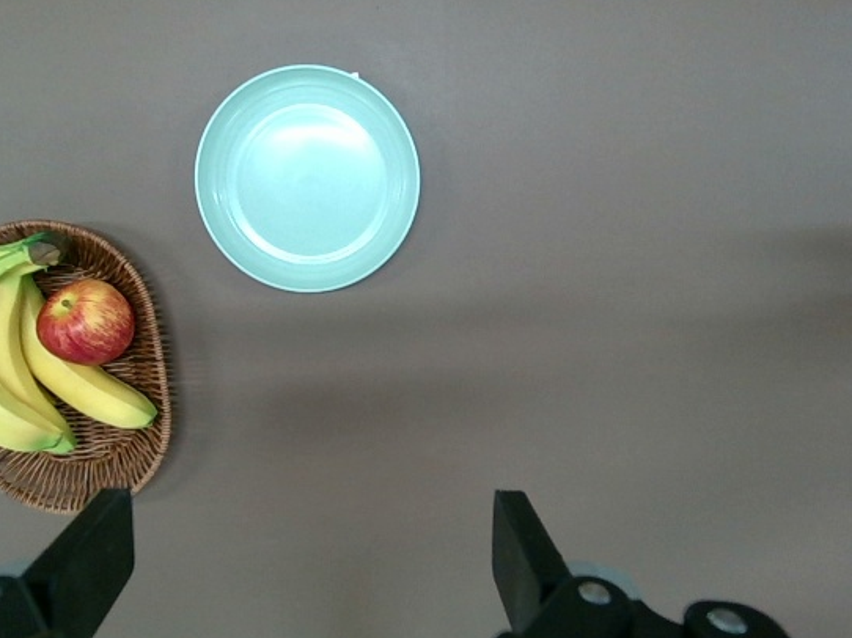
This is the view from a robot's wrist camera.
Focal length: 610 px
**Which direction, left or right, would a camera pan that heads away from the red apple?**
right

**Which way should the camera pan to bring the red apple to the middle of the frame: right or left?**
left

